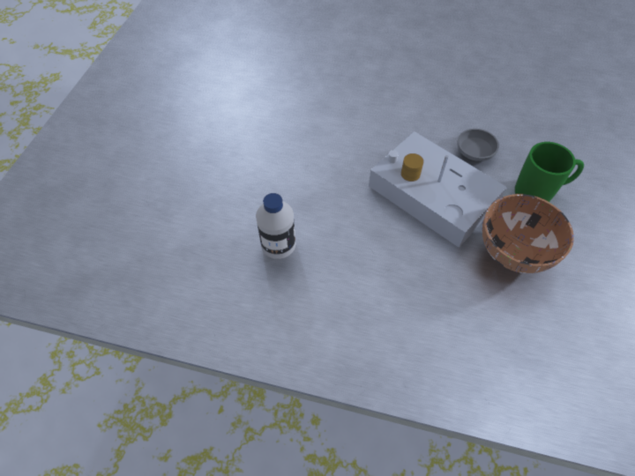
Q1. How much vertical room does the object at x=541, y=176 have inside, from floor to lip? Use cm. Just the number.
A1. 8.9

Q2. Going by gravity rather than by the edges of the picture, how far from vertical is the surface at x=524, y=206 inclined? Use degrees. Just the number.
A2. 16

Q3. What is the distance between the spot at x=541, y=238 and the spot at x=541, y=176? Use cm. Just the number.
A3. 10.5

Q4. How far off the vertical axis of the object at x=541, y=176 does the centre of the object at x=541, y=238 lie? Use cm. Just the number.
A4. 14.5

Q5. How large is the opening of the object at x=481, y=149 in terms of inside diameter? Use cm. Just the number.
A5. 7.3

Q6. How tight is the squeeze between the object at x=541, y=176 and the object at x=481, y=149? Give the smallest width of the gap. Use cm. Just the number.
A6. 6.3

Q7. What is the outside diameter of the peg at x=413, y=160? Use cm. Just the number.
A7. 3.5

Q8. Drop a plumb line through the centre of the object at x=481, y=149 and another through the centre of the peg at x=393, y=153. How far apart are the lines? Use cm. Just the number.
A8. 18.8

